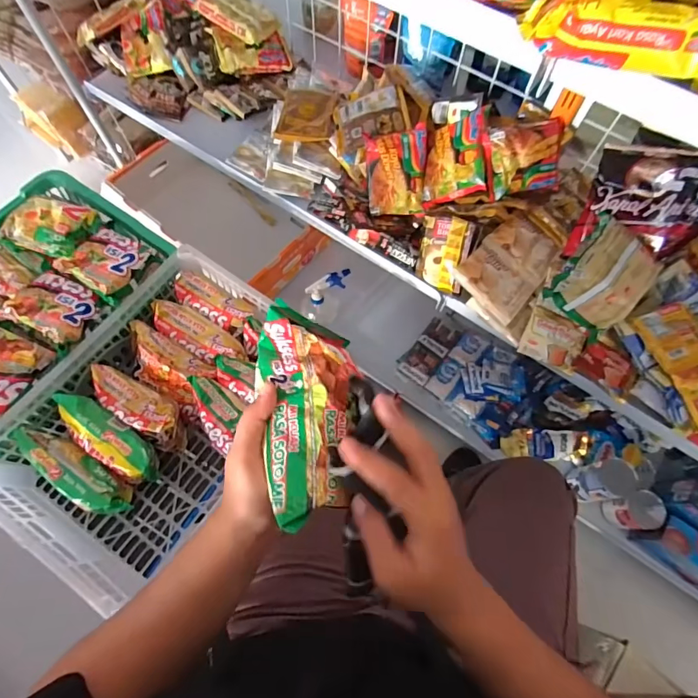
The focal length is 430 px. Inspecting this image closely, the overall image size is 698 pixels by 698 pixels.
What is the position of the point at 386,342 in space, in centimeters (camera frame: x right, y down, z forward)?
(9.4, -1.6, 107.8)

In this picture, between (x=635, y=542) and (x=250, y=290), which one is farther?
(x=635, y=542)

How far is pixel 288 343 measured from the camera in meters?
0.331

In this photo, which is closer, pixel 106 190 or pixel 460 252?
pixel 460 252

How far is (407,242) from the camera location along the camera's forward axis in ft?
2.372

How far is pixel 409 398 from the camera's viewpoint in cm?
104.0

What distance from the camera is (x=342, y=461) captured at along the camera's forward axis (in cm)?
28.9

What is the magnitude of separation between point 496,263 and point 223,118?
2.017ft

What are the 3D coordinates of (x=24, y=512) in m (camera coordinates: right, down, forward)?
(-0.434, 0.219, 0.574)

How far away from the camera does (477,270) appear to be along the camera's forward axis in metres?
0.639

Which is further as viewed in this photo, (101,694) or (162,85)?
(162,85)

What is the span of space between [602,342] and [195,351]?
0.616 metres

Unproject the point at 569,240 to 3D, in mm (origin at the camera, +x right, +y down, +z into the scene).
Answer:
(355, -174, 689)

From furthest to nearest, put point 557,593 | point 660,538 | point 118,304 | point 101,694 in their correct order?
1. point 660,538
2. point 118,304
3. point 557,593
4. point 101,694

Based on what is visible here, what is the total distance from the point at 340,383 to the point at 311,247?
840mm

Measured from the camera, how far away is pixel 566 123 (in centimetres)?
66.4

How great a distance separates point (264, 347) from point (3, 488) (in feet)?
1.716

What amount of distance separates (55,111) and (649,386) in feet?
4.960

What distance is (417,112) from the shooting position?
0.716 m

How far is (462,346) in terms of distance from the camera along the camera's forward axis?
3.474ft

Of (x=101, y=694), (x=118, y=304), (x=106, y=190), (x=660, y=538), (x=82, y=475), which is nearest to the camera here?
(x=101, y=694)

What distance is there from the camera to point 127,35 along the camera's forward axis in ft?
2.852

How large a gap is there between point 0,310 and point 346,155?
1.948 ft
